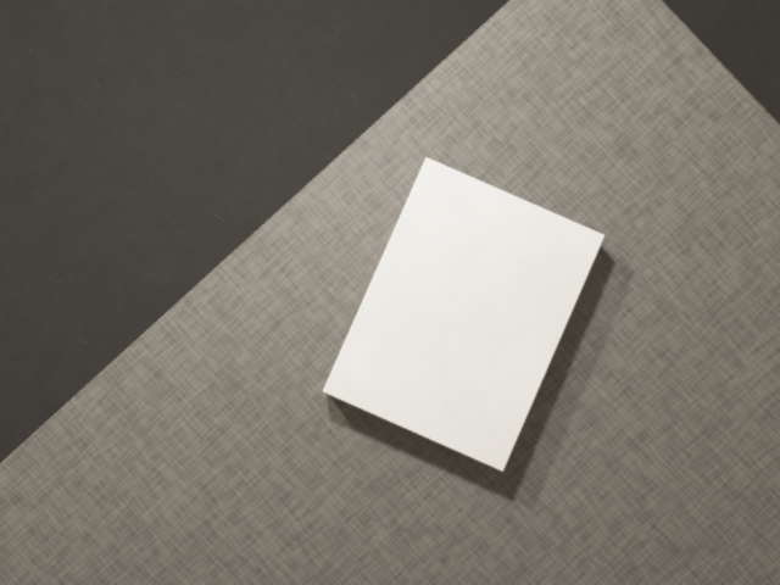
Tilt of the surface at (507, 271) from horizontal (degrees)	0°
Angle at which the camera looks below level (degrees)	88°
